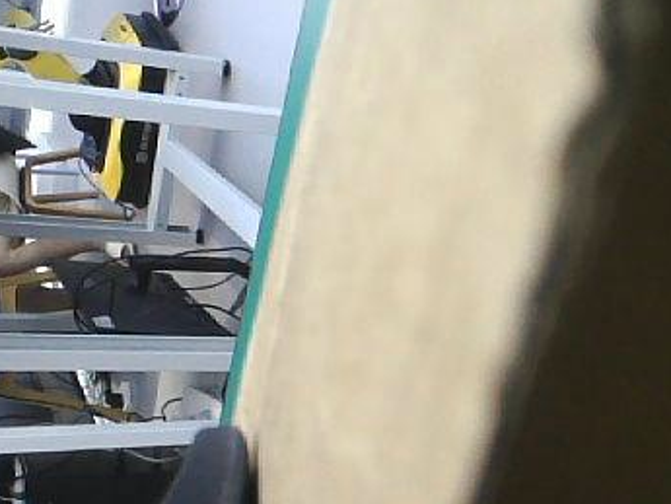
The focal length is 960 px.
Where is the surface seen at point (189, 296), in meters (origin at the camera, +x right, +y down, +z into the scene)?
(-0.394, 0.121, 2.573)

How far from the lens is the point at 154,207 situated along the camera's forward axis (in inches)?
110.92

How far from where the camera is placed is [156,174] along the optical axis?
2806 mm

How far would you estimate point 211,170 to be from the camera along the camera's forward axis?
254.5 cm

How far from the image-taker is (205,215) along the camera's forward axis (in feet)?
8.970

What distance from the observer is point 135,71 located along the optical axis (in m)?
2.853

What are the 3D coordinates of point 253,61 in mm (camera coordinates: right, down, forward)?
(-210, -492, 2463)

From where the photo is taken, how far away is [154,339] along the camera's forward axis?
2219mm

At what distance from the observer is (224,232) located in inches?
103.16

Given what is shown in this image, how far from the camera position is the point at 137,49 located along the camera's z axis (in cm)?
263.6

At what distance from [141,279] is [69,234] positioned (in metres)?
0.418

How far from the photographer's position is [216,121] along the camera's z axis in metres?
1.973

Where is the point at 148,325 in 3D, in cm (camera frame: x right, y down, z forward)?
(-44.8, 17.8, 228.0)
